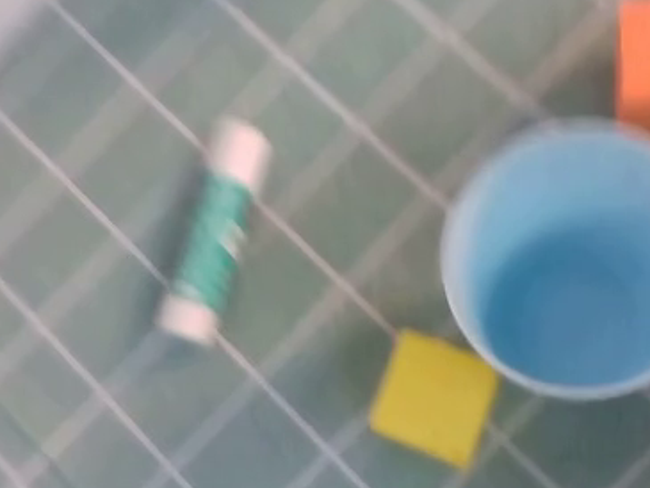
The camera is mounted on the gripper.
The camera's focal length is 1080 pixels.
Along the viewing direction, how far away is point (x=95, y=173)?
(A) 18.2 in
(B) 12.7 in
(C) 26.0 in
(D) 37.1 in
(A) 18.2 in
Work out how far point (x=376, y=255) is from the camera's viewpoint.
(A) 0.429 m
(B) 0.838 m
(A) 0.429 m
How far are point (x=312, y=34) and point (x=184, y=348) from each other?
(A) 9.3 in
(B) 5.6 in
(B) 5.6 in
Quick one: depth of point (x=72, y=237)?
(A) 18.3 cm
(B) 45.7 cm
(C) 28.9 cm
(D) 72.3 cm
(B) 45.7 cm
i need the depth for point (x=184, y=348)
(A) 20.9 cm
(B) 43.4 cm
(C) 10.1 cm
(B) 43.4 cm
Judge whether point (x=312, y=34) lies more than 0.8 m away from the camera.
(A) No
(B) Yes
(A) No
